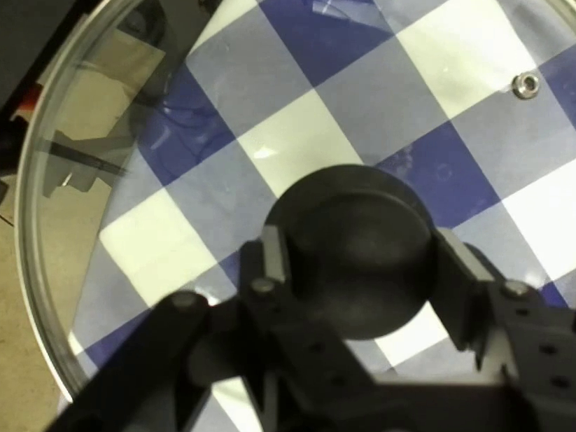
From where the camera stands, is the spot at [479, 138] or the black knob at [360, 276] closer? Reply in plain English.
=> It looks like the black knob at [360, 276] is nearer.
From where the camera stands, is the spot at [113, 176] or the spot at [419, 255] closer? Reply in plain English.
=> It looks like the spot at [419, 255] is nearer.
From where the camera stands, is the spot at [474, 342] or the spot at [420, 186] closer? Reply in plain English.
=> It looks like the spot at [474, 342] is nearer.
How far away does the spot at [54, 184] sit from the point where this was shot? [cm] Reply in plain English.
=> Estimated at 21.6cm.
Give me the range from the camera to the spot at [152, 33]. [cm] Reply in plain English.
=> Roughly 21.7cm from the viewpoint.
